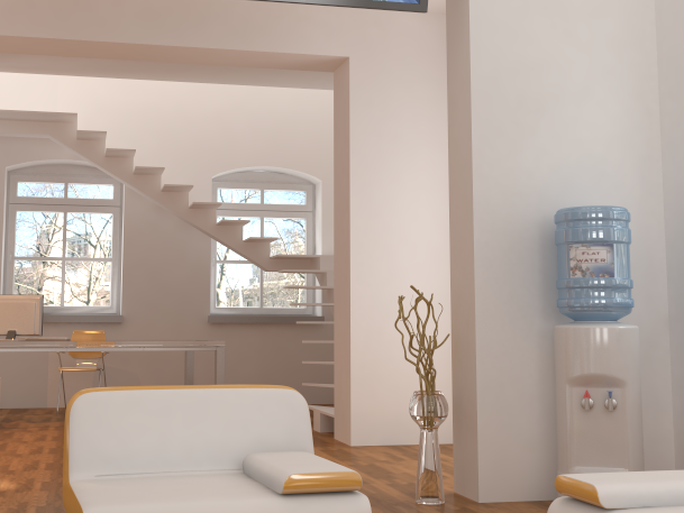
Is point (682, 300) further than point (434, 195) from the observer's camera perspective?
No

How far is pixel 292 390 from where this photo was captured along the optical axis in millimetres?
3897

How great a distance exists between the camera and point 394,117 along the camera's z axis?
7.82 meters

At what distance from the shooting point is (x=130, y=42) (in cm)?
732

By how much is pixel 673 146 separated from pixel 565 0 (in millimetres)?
995

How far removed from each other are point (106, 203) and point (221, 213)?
53.2 inches

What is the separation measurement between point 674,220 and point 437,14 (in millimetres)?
3211

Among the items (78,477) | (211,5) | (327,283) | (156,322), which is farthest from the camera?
(156,322)

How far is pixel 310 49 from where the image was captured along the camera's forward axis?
7677 millimetres

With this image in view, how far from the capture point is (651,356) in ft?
18.0

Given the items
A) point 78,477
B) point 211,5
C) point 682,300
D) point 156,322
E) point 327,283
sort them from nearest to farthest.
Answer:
point 78,477
point 682,300
point 211,5
point 327,283
point 156,322

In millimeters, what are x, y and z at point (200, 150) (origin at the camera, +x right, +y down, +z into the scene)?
(-1633, -1218, 11381)

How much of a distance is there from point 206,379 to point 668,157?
687cm

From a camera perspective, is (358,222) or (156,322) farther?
(156,322)

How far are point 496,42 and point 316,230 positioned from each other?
672 cm

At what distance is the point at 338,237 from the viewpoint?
7998mm

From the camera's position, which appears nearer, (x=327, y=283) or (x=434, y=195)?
(x=434, y=195)

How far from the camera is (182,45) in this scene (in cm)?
742

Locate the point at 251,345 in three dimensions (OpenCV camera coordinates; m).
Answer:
(-1.04, 1.01, 11.39)

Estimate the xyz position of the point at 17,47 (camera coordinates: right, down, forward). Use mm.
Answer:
(-2473, -1590, 7411)

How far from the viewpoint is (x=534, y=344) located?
5327mm

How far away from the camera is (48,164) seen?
11.2 meters

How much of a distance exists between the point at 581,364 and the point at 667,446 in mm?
917
